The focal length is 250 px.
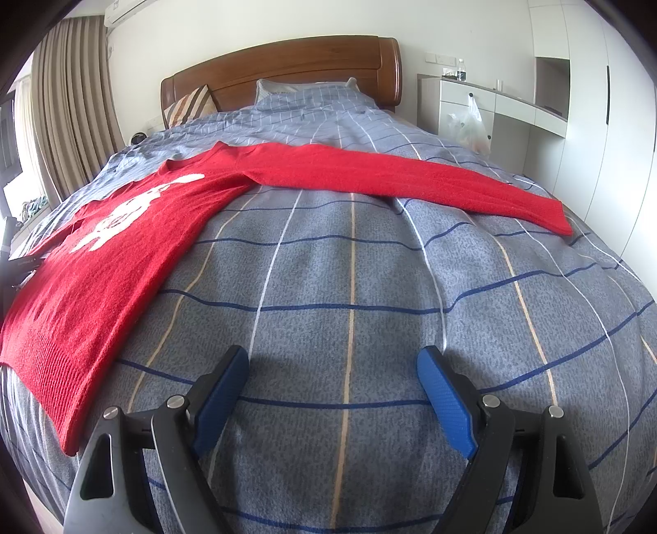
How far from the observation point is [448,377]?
0.079 meters

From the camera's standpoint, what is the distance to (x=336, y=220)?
0.176 meters

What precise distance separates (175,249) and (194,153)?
0.490 metres

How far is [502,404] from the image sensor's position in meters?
0.062

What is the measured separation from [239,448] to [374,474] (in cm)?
4.9

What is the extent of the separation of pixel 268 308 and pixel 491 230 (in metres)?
0.164

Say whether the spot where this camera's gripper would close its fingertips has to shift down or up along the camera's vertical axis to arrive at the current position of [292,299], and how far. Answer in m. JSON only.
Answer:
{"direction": "up", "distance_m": 0.028}

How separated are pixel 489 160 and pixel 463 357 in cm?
31.1

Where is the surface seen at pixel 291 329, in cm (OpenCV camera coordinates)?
(-1.8, 2.1, 11.1)

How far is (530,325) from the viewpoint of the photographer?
9.1cm

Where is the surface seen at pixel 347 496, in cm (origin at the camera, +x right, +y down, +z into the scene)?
(0.5, 7.2, 6.2)

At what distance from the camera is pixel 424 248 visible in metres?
0.154

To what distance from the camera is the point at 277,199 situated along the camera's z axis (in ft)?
0.716

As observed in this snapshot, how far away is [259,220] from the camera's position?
185 mm

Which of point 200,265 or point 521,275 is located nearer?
point 521,275

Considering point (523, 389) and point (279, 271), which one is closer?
point (523, 389)

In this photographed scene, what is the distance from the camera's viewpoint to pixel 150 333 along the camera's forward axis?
105 millimetres

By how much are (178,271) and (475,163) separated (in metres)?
0.330

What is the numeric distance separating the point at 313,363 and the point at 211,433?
51 mm

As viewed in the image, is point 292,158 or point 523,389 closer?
point 523,389

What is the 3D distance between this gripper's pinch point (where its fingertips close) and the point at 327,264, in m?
0.048

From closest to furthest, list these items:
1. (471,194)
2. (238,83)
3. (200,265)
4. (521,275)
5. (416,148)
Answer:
(521,275)
(200,265)
(471,194)
(416,148)
(238,83)

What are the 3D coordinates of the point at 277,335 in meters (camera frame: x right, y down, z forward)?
(-0.024, 0.024, 0.110)

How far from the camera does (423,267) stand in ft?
0.457

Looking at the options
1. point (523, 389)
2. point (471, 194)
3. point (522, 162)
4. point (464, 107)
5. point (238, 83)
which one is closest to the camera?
point (523, 389)

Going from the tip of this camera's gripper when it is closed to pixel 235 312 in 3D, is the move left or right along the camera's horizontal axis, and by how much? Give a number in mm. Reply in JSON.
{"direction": "left", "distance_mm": 50}

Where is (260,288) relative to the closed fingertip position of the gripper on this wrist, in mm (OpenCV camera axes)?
(-39, -33, 0)
